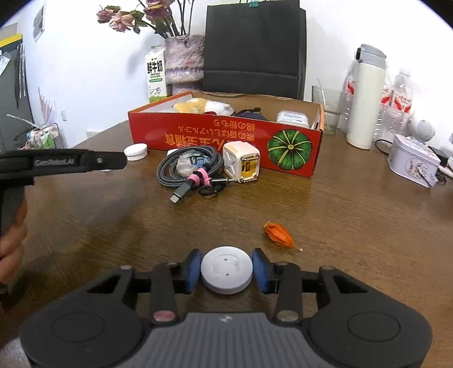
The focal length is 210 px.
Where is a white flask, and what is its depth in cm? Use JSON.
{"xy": [365, 99], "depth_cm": 31.2}
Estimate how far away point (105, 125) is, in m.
0.96
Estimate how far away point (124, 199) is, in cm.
23.8
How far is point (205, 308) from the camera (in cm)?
13.5
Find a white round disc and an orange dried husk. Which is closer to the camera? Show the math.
White round disc: at (226, 269), depth: about 13.5 cm
Orange dried husk: at (277, 235), depth: about 17.6 cm
Depths: 13.5 < 17.6
Answer: white round disc
